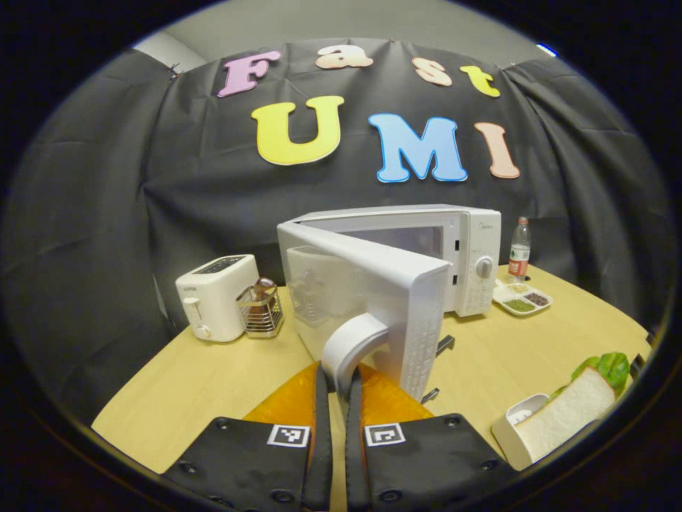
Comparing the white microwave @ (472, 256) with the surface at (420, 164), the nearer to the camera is the white microwave @ (472, 256).
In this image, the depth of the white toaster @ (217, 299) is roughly 41.7 centimeters.
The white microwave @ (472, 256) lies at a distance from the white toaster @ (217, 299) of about 52.7 centimeters.
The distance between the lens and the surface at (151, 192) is 64.1 centimeters.
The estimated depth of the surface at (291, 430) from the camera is 6.2 centimeters.
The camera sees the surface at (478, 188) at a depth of 73.5 centimeters.
